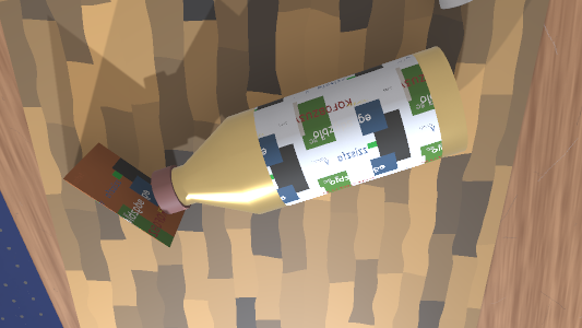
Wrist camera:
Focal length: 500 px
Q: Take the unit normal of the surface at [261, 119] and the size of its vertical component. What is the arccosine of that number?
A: 65°
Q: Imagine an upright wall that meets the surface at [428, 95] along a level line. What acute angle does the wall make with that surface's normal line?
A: 30°
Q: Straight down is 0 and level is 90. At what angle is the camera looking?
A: 23°
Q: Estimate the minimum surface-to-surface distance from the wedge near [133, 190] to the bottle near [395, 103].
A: 0.3 in
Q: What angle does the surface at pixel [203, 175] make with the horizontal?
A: 37°
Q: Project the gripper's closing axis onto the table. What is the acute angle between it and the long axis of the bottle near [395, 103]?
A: 19°
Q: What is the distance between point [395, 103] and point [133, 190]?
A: 7.1 in
